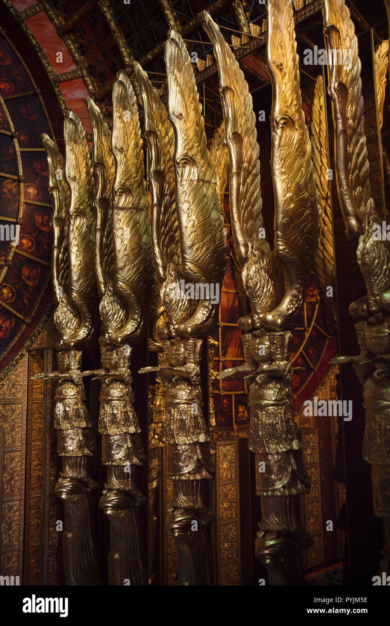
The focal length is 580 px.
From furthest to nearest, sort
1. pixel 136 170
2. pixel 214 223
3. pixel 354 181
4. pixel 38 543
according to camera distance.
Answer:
pixel 38 543 → pixel 136 170 → pixel 214 223 → pixel 354 181

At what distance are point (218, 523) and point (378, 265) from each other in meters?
2.66

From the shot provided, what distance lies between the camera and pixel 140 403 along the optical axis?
470cm

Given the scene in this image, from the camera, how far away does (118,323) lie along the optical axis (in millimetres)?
4527

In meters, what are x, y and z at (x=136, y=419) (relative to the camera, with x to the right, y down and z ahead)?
(-0.45, 0.81, 4.43)

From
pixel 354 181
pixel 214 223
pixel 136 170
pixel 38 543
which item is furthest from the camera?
pixel 38 543

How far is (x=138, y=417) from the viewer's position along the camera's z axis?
4.64 m

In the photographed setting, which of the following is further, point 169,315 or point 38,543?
point 38,543

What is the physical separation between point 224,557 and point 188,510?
108cm

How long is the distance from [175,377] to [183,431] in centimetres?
37

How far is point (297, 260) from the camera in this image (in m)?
3.34

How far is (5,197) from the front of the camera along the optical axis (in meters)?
5.77

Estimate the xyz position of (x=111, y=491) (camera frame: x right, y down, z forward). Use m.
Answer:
(-0.62, 1.33, 4.34)

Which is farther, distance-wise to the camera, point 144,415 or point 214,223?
point 144,415

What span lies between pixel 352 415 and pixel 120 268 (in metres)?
2.06

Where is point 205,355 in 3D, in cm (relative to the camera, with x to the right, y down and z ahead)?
(8, 32, 431)

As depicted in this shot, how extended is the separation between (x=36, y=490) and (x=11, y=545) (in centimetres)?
52

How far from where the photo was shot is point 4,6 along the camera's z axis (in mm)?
6016

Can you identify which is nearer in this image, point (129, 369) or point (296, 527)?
point (296, 527)

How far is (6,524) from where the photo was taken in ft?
17.6

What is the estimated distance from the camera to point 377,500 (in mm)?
2824

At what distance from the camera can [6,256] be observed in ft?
18.7

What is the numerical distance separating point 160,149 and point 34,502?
3.51 meters
